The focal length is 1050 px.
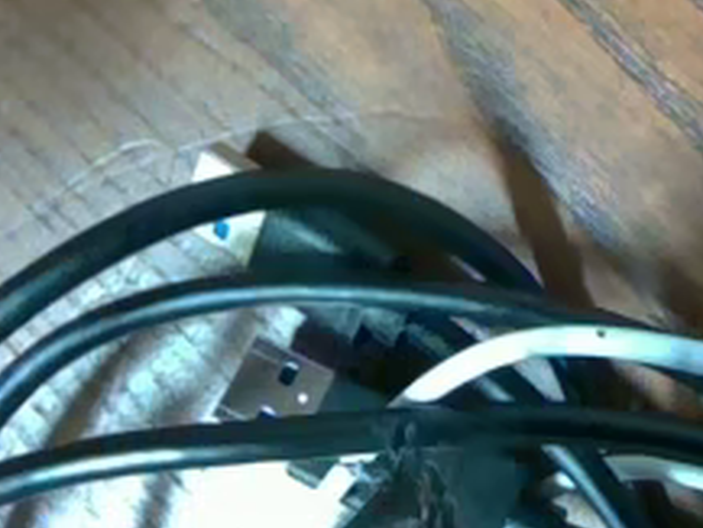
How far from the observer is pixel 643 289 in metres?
0.130

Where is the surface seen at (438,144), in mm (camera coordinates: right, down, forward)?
(12, -16, 138)

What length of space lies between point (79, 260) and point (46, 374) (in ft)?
0.073

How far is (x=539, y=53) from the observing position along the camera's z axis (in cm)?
13.2

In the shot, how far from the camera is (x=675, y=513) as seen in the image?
129mm

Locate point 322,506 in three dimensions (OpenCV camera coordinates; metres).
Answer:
(-0.003, 0.032, 0.148)

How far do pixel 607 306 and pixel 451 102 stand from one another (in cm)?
3.3

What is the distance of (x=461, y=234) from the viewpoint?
132mm

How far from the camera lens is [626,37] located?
12.8 centimetres

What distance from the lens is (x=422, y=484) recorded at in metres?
0.095

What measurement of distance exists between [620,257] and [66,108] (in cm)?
8.0

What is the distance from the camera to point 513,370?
12.8cm

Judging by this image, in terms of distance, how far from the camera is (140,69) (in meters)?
0.153

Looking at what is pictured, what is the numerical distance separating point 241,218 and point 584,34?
50mm

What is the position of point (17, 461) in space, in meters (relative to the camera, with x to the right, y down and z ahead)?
(-0.040, 0.024, 0.147)

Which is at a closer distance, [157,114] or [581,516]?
[581,516]

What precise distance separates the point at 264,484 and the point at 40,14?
2.84 inches

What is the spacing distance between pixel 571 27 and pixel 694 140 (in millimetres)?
22

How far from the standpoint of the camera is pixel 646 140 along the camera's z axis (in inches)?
5.04
